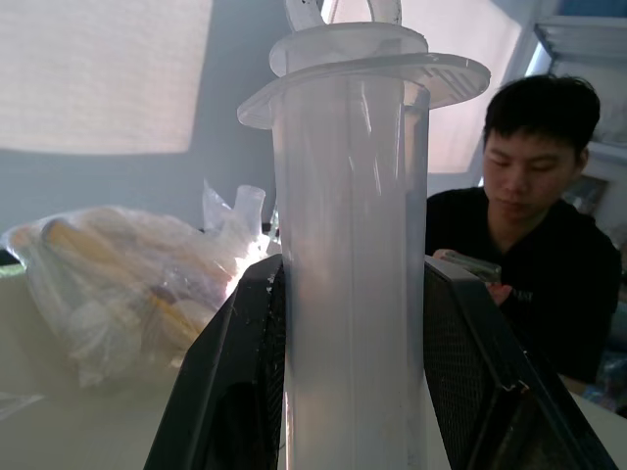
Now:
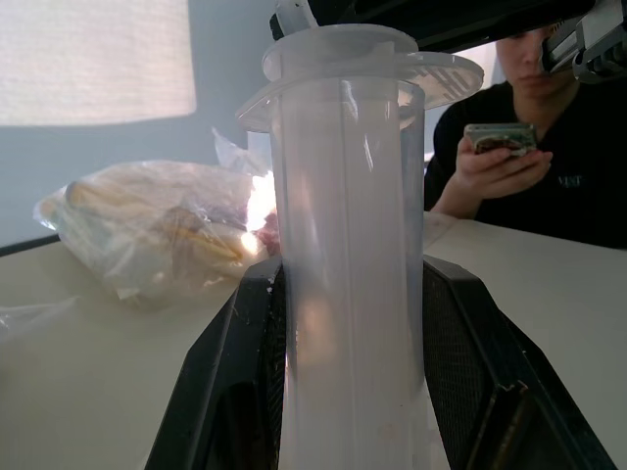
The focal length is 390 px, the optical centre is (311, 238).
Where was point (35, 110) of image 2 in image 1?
[28, 127]
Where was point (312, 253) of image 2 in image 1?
moved
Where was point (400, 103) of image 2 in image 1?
moved
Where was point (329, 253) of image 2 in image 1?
moved
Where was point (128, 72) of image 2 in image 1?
[132, 105]
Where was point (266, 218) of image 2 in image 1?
hidden
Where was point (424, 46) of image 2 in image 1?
moved
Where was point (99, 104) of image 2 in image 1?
[95, 130]
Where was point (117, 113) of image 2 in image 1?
[110, 140]
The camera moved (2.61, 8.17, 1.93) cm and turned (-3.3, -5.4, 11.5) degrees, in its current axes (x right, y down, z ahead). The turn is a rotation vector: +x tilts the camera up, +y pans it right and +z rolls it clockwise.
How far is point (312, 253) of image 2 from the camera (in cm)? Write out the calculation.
In image 1: it moved, so can't triangulate
Depth by eye ≈ 8.8 cm
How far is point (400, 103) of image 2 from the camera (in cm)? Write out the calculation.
In image 1: it moved, so can't triangulate
Depth by eye ≈ 8.6 cm
